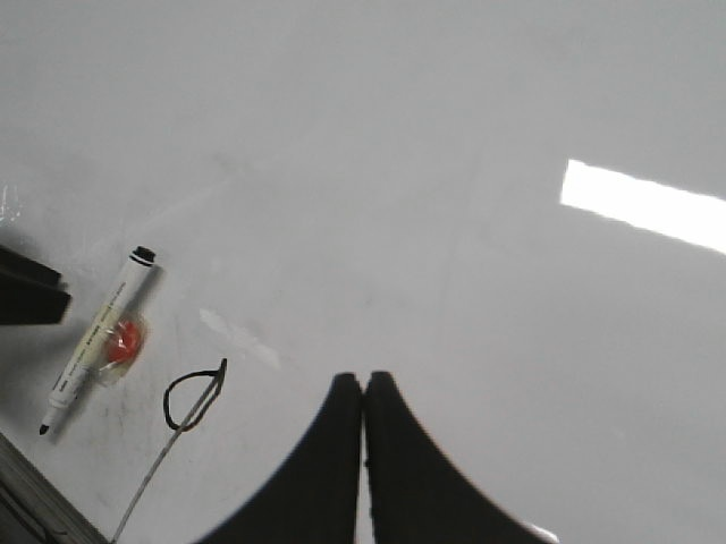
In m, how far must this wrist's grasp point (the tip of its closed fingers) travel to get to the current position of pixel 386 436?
0.032

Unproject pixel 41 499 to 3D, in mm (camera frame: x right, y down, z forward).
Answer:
(-216, 159, 370)

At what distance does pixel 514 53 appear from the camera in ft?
1.142

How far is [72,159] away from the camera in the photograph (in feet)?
1.514

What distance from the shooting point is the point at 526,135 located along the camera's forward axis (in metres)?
0.330

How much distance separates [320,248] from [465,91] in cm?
13.6

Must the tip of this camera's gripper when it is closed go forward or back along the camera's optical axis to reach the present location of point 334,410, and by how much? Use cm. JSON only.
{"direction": "back", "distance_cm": 2.2}

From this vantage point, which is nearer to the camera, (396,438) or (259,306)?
(396,438)

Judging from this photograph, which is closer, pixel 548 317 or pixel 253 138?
pixel 548 317

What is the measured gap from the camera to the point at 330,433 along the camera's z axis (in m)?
0.087

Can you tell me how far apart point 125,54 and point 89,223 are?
151mm

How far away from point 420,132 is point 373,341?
0.137 m

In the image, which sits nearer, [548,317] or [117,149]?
[548,317]

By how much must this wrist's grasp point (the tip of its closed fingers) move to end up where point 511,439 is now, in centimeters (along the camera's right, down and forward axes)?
(7.3, 6.1, 17.0)

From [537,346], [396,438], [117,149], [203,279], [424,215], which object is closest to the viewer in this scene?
[396,438]

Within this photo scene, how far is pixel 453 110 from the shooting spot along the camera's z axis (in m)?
0.352

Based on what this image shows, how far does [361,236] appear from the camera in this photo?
350 millimetres

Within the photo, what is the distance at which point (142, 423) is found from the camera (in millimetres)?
369

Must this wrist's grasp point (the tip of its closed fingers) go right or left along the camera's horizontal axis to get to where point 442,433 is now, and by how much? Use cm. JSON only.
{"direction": "right", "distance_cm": 4.0}

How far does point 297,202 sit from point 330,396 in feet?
0.928

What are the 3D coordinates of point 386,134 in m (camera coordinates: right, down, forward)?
(0.012, -0.082, 0.364)

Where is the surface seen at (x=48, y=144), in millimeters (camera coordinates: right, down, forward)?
(-271, -98, 476)

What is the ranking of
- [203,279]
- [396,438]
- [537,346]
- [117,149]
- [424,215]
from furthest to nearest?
[117,149] → [203,279] → [424,215] → [537,346] → [396,438]

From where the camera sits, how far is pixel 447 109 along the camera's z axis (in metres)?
0.354

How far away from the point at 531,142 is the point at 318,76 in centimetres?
16.1

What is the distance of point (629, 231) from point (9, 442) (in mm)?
431

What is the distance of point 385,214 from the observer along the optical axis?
0.348 metres
